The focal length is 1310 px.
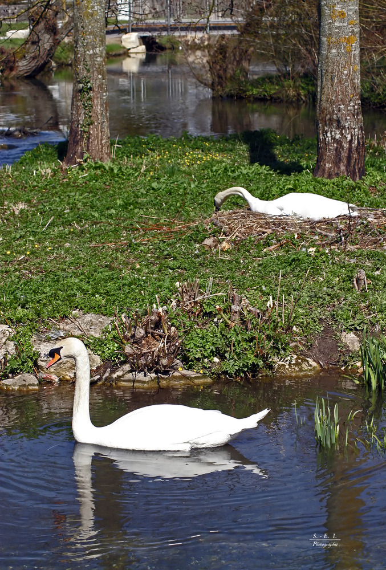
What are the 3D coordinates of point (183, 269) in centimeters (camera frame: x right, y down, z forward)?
(-13, -22, 1872)

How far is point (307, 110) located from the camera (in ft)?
186

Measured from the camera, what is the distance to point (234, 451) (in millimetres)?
12641

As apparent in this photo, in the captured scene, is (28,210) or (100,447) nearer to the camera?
(100,447)

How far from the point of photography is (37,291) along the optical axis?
57.6 feet

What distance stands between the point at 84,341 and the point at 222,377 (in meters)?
1.78

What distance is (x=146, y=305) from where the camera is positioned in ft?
55.1

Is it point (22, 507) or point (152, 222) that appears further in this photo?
point (152, 222)

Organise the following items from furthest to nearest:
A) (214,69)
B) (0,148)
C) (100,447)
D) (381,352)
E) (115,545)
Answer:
(214,69), (0,148), (381,352), (100,447), (115,545)

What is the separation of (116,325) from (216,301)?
1.45m

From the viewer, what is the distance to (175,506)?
10.8 meters

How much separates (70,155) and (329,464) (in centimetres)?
1771

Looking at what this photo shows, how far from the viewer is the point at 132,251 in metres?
19.8

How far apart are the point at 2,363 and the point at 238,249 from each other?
15.9 feet

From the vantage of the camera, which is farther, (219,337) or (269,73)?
(269,73)

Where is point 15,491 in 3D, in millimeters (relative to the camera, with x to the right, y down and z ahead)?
(-1540, 1795, 11406)

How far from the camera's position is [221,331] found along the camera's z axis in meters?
16.2

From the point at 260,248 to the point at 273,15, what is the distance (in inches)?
1546

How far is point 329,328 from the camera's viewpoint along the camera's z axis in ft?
55.4

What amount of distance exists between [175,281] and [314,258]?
7.12ft

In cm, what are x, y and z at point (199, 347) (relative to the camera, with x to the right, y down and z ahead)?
(8, 76, 1603)

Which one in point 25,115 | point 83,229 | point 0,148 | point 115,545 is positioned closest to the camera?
point 115,545

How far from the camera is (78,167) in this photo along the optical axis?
27672mm
